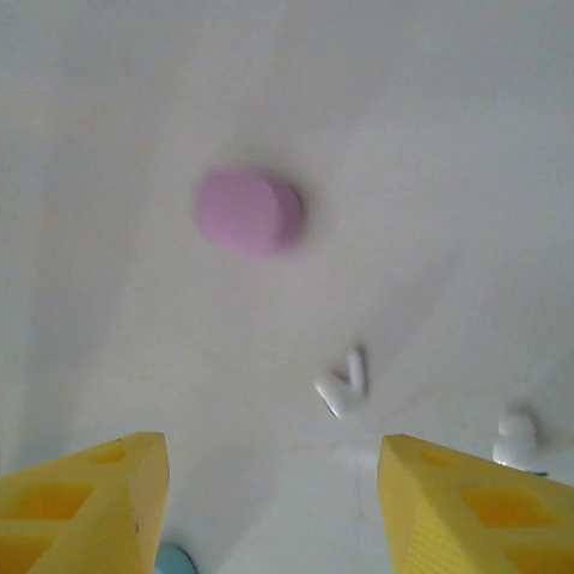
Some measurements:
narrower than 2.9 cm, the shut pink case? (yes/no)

no

